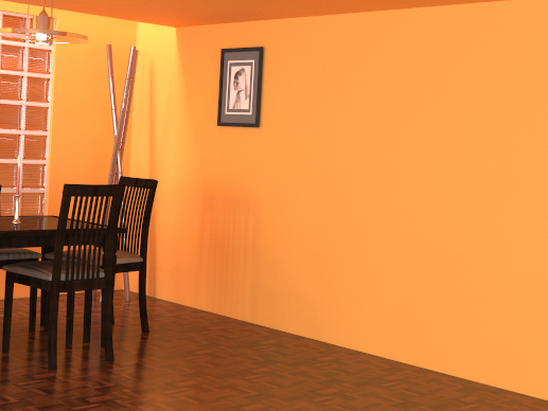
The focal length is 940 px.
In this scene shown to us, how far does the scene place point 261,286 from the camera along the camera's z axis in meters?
5.30

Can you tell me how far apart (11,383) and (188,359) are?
0.86m

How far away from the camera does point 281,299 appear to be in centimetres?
519

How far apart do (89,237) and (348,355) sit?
138 centimetres

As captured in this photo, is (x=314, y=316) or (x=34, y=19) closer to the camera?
(x=34, y=19)

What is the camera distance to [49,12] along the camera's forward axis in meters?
5.75

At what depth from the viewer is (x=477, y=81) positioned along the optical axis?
422cm

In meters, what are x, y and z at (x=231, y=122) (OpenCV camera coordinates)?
(-0.25, -0.48, 5.46)

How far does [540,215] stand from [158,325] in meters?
2.20

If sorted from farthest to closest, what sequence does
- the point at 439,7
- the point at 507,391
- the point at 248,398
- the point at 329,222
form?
the point at 329,222
the point at 439,7
the point at 507,391
the point at 248,398

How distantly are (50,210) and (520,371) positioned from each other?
3123 millimetres

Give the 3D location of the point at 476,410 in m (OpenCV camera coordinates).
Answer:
(0.81, 0.82, 3.78)

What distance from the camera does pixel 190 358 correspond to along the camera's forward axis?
14.6 ft

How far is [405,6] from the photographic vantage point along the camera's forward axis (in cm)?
446

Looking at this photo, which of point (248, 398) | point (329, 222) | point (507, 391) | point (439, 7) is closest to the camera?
point (248, 398)

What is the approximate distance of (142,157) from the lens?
614 cm

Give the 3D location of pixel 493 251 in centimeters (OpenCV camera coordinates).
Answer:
(98, 21, 417)

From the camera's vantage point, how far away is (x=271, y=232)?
524cm

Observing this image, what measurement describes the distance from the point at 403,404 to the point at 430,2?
181cm

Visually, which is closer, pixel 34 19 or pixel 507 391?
pixel 507 391

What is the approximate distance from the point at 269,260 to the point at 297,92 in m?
0.94

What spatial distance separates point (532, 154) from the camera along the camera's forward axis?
402 cm

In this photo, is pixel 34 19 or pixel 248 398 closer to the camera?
pixel 248 398
